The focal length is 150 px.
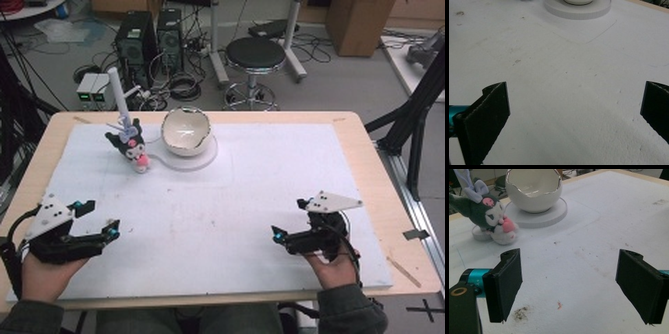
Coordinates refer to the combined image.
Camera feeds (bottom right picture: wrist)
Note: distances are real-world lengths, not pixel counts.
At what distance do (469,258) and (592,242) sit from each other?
0.244 meters

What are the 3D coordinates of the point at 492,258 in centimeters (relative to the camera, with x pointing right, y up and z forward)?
(-12.6, -1.4, 28.0)

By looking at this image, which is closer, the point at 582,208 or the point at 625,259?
the point at 625,259

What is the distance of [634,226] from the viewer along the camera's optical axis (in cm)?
35.1

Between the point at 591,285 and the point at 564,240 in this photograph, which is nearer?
the point at 591,285

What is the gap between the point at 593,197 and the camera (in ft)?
1.533

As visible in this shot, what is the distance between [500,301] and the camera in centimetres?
7.1

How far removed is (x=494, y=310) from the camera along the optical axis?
0.071 m

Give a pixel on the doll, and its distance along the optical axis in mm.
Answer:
(486,213), 253 mm

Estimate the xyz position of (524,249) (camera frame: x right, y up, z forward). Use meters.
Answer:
(-0.068, 0.003, 0.297)

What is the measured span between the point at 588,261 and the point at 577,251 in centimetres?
3.1

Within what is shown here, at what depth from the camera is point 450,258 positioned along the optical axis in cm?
28.2

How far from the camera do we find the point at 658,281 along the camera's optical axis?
70 millimetres

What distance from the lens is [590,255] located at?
0.284 meters

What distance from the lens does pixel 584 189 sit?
0.513 metres

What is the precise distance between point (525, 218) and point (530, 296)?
0.660 feet

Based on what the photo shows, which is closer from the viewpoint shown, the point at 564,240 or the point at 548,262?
the point at 548,262

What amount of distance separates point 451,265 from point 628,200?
47.9cm
